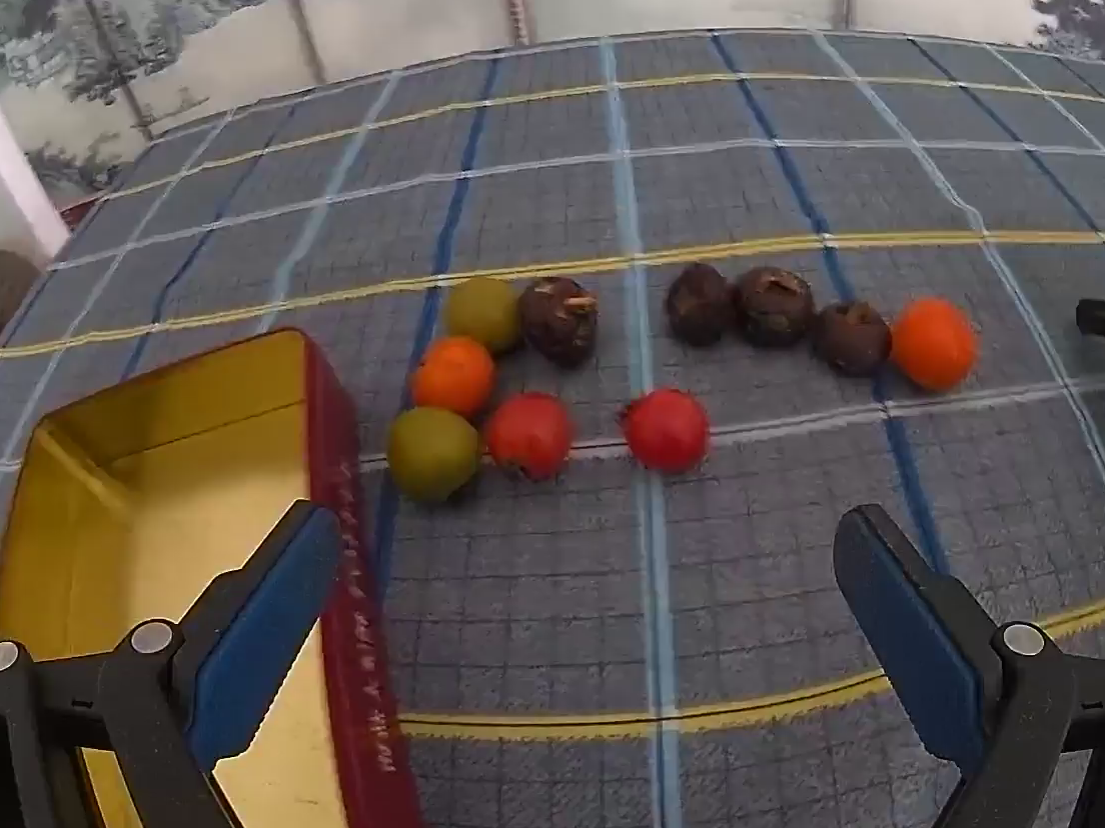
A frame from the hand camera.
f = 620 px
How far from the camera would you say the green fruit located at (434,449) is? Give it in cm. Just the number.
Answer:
22.3
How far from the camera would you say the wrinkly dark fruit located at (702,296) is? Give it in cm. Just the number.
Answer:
26.8
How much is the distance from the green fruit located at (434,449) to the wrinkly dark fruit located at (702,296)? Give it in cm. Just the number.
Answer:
13.1
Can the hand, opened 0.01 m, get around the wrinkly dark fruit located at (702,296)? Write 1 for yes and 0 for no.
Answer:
0
